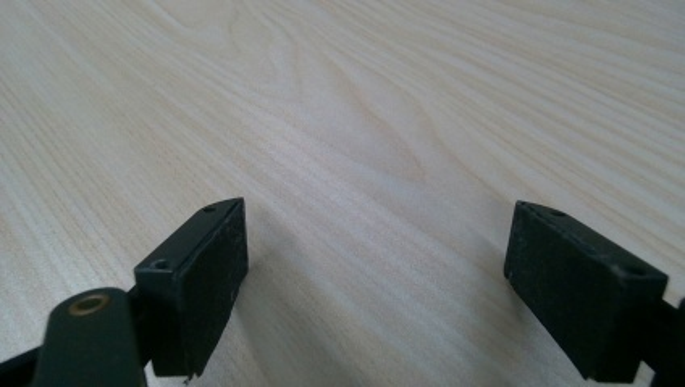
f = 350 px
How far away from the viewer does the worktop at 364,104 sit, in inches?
Close to 5.4 inches.

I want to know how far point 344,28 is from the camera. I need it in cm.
The camera is 16.0 centimetres from point 344,28.

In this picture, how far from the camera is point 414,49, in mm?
153 millimetres, roughly.

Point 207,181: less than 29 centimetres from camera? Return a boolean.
True

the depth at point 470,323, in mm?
Point 470,323 sits about 98 millimetres away.

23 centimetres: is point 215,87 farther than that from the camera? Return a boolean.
False

